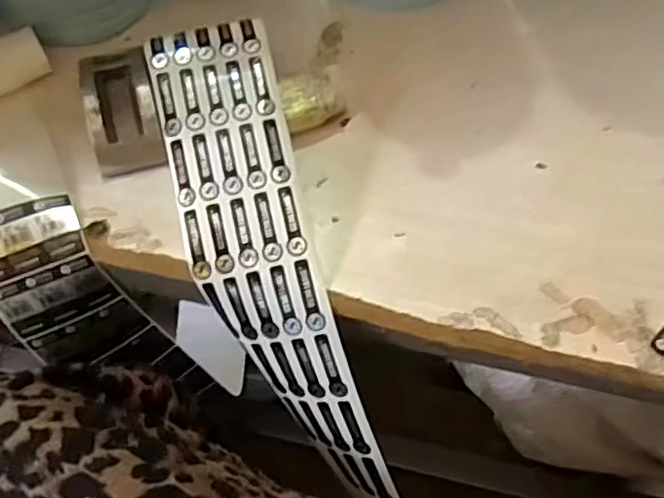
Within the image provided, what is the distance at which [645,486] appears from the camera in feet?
2.674

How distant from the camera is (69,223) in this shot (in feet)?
1.640

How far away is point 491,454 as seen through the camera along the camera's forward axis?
0.860 meters

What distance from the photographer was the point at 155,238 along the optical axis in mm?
491

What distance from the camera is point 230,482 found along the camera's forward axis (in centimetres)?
46.0

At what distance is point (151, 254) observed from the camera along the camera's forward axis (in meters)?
0.486

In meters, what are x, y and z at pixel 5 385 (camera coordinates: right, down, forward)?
(-0.247, 0.103, 0.466)

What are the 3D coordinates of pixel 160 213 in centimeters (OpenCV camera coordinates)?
(-13.6, -2.8, 49.9)

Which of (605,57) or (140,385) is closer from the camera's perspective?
(140,385)

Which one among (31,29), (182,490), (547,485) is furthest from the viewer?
(547,485)

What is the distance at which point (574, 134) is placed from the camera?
54.5 cm

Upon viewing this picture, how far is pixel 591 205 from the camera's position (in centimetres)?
51.1

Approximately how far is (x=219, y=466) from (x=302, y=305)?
5.41 inches

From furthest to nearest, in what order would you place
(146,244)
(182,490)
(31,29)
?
(31,29)
(146,244)
(182,490)

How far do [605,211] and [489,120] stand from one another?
0.120 metres

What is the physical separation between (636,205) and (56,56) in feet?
1.707

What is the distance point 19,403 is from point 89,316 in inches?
4.25

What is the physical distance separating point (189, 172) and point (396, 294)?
0.185m

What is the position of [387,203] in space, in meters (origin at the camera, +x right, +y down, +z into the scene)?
(0.044, -0.036, 0.514)

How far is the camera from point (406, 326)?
46.8 cm

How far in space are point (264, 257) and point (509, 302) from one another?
18.2 cm

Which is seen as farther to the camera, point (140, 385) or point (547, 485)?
point (547, 485)

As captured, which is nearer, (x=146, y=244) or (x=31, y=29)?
(x=146, y=244)
